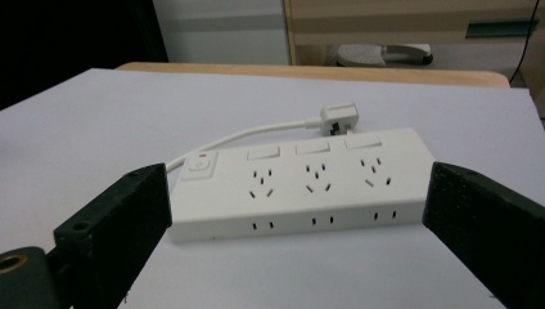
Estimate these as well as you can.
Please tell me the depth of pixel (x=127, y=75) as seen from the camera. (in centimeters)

58.3

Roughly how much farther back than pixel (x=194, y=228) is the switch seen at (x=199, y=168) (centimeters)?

3.9

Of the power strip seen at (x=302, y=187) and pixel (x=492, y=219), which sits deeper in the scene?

power strip seen at (x=302, y=187)

